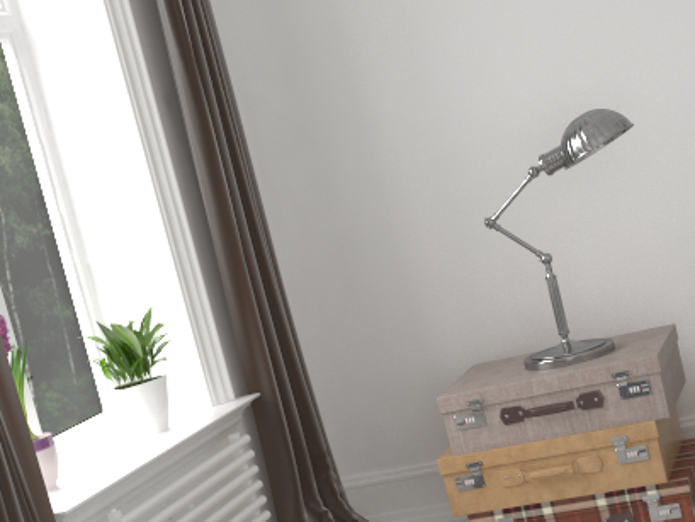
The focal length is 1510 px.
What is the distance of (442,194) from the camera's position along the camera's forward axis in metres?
5.16

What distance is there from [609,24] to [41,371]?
209 centimetres

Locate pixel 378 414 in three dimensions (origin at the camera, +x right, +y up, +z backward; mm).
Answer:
(108, -539, -5327)

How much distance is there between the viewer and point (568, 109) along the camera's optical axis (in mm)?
5007

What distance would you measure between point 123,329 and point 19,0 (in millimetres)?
1087

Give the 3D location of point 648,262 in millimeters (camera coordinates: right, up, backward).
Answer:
(961, -12, -4998)

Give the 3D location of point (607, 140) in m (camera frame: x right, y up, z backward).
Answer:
(0.76, 0.35, -4.60)

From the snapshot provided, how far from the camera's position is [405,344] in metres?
5.27

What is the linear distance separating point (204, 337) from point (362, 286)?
836mm

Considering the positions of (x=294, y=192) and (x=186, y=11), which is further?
(x=294, y=192)

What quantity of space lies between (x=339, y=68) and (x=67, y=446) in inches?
66.0

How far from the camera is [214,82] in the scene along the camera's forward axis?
4.80m

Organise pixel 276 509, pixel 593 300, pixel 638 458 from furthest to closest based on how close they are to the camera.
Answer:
pixel 593 300 > pixel 276 509 > pixel 638 458

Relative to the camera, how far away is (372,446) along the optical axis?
5350 millimetres

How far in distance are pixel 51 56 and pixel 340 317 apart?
1.40 metres

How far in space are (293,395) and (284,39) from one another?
1246 mm

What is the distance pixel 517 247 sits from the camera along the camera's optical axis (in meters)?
5.11

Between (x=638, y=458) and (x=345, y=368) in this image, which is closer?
(x=638, y=458)

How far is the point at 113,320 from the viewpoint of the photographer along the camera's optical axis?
4.66m

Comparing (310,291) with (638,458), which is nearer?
(638,458)

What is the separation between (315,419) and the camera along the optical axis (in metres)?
4.86

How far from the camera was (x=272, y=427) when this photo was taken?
15.3ft

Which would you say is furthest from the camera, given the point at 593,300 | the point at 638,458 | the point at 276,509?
the point at 593,300
